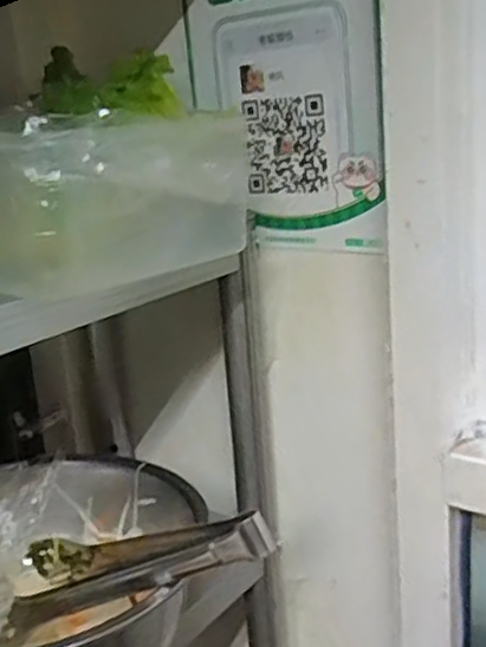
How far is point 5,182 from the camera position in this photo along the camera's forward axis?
375 millimetres

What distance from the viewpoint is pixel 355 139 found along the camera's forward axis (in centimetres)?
52.9

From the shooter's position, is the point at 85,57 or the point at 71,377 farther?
the point at 71,377

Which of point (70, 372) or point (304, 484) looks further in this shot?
point (70, 372)

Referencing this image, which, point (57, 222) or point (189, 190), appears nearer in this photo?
point (57, 222)

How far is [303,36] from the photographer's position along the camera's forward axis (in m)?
0.534

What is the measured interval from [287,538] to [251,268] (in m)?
0.240

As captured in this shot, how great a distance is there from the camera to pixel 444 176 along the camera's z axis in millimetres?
460

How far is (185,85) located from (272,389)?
0.852 feet

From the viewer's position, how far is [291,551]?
0.657m

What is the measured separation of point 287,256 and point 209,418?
16.4cm

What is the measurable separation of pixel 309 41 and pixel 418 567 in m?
0.381

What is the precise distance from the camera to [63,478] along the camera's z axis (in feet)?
1.981

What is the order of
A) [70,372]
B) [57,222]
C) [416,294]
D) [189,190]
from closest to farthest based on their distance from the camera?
[57,222], [189,190], [416,294], [70,372]

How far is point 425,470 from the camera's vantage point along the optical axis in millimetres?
511

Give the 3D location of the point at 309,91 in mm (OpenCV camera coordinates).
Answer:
(49, -170, 542)

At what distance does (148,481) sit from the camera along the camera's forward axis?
585mm

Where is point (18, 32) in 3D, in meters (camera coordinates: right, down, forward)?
(-0.198, -0.256, 0.643)

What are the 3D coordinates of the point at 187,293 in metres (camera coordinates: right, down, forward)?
(-0.047, -0.025, 0.627)

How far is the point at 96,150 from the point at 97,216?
0.124ft

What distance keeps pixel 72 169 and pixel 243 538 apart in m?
0.219

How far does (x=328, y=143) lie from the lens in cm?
54.4

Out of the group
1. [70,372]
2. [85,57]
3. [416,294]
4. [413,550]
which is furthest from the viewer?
[70,372]
